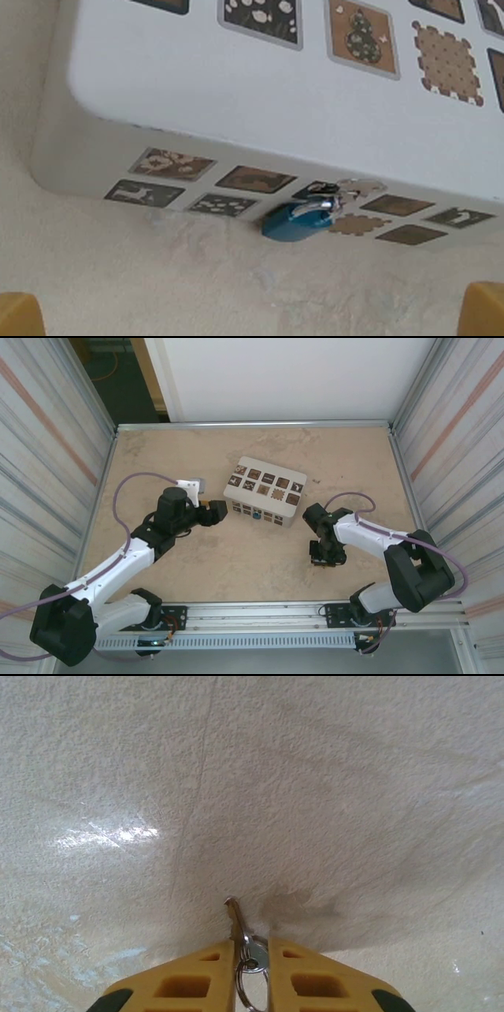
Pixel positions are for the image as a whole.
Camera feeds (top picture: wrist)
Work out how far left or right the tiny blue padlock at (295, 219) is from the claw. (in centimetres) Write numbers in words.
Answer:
Two centimetres right.
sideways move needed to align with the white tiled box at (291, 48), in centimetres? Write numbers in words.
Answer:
Two centimetres right.
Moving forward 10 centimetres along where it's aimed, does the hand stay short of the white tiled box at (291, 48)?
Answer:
Yes.
